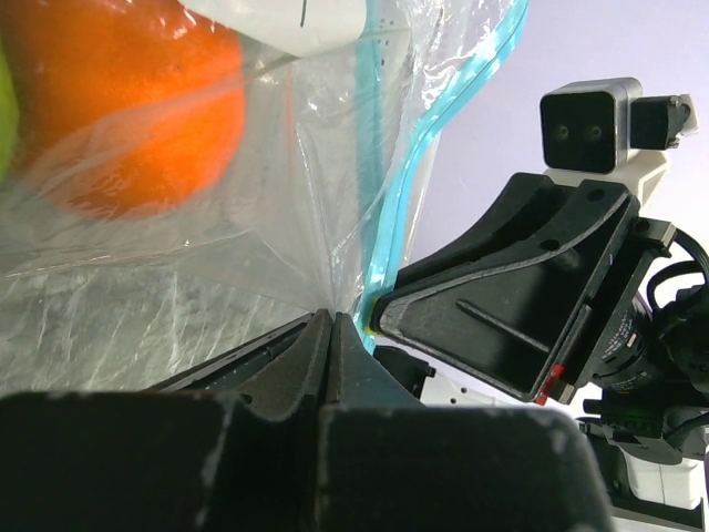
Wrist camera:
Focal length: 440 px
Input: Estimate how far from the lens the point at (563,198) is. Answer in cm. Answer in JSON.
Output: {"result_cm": 20.9}
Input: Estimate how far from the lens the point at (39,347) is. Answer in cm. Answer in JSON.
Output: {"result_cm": 17.8}
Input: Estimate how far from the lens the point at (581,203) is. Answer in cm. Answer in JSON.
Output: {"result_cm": 18.6}
